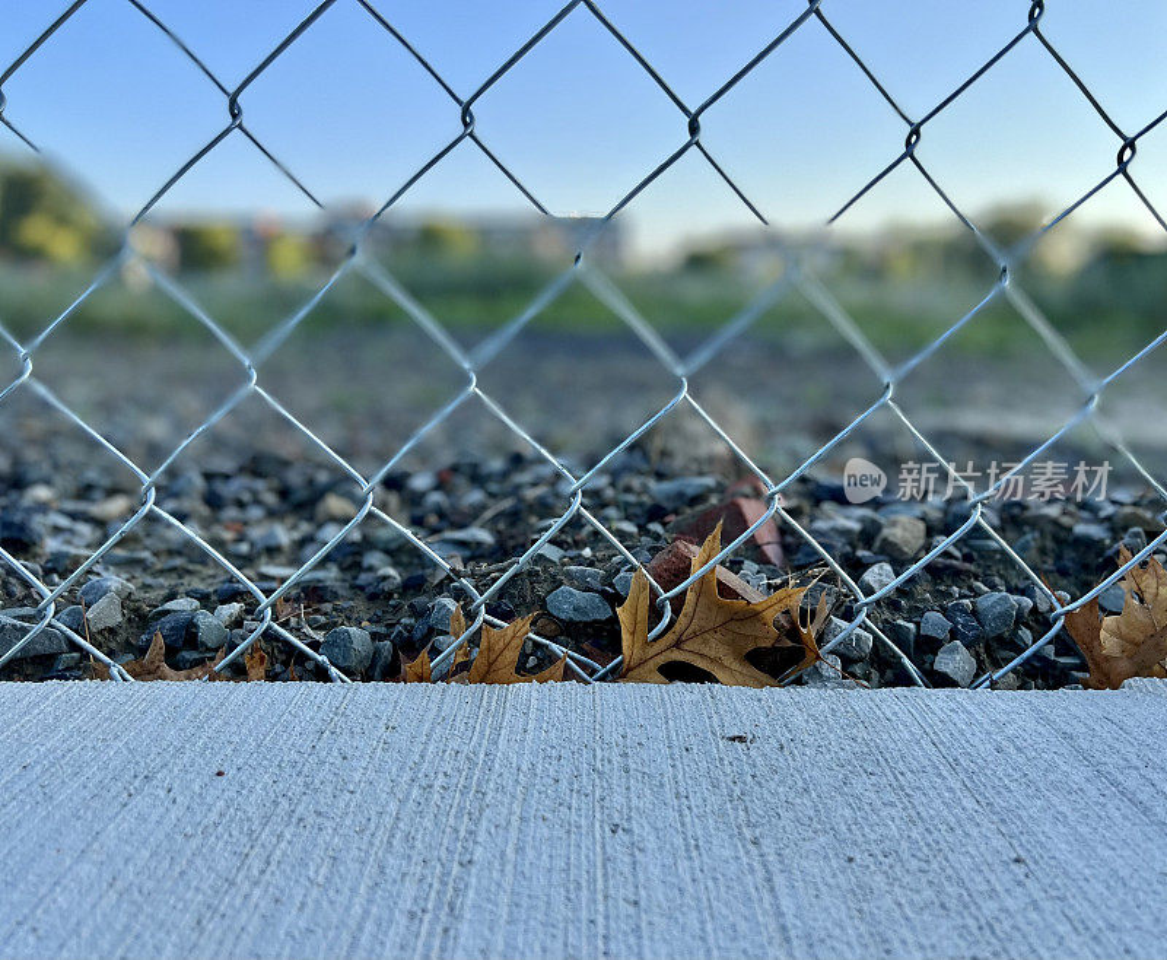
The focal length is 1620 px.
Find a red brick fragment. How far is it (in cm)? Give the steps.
Pixel: (683, 568)
Edge pixels: (651, 560), (765, 597)
Size in the image = sqrt((765 - 651)^2 + (597 - 560)^2) = 120 px
True size ≈ 5.7 cm
Distance from the camera = focal length * true size / size in the image = 1620 * 5.7 / 120 = 77.0 cm
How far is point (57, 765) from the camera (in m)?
0.644
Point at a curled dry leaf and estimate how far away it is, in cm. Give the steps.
Pixel: (712, 629)
Edge pixels: (622, 632), (820, 625)
Size in the image = sqrt((820 - 622)^2 + (632 - 625)^2) = 198 px
True size ≈ 9.1 cm
Distance from the camera = focal length * true size / size in the image = 1620 * 9.1 / 198 = 74.5 cm
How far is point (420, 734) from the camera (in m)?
0.666
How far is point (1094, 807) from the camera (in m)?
0.630
